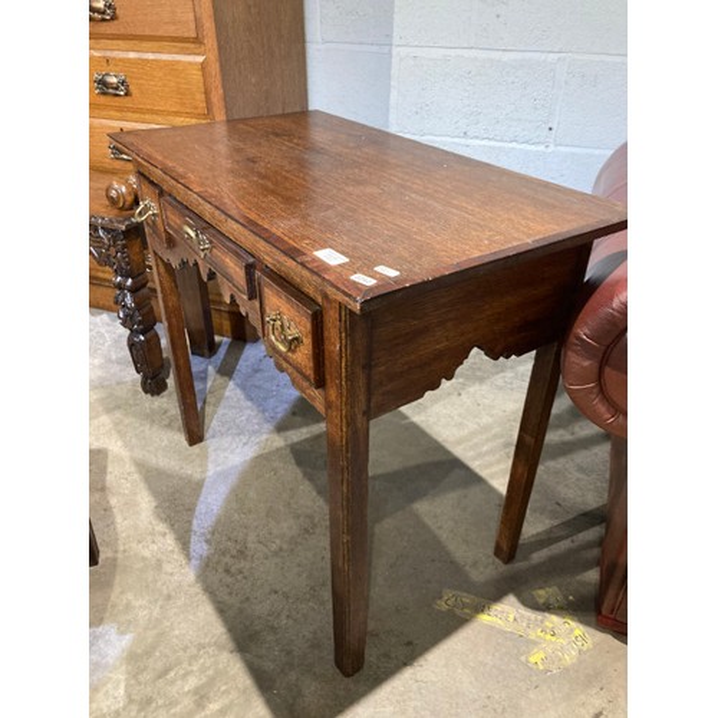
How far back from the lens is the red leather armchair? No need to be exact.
158cm
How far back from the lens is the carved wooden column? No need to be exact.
246cm
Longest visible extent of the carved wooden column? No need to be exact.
48cm
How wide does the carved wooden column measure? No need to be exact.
9cm
